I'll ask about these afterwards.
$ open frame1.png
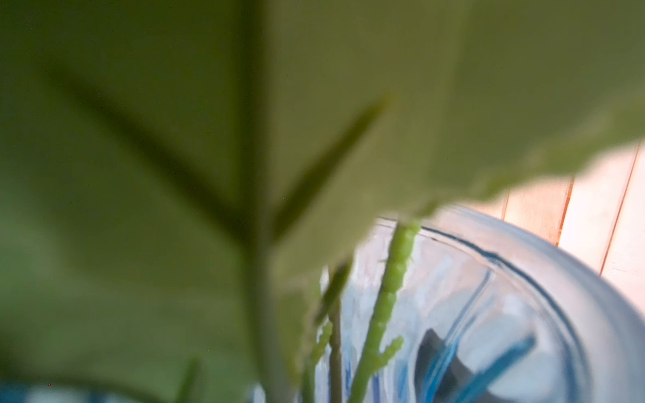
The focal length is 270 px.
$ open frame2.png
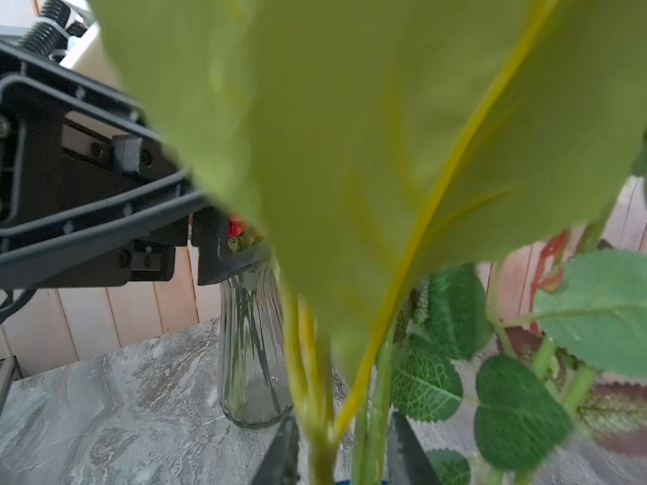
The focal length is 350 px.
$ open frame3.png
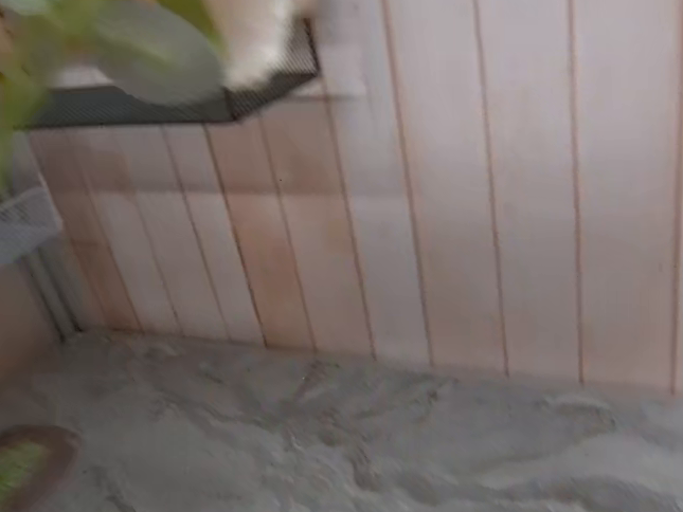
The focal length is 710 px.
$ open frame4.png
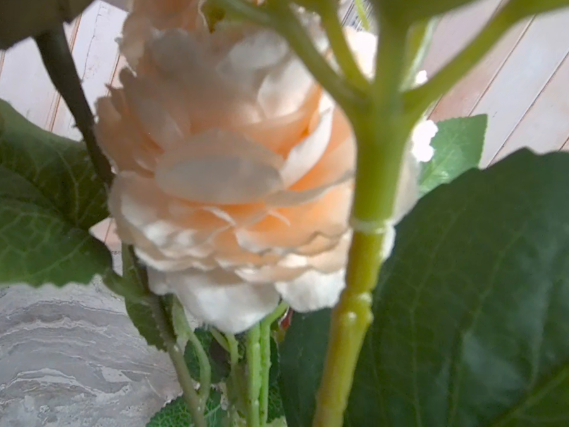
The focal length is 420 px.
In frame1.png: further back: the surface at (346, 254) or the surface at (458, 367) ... the surface at (458, 367)
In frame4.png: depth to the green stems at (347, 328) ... 83 mm
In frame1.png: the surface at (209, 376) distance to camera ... 64 mm
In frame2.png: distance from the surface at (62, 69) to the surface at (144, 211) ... 44 mm
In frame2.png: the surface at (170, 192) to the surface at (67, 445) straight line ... 478 mm
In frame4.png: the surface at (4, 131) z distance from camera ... 100 mm
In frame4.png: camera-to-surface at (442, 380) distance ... 93 mm
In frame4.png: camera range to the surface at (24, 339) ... 443 mm
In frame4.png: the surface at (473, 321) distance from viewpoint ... 92 mm
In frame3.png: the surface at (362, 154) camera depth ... 636 mm
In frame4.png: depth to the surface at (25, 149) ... 103 mm
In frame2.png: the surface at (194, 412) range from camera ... 467 mm
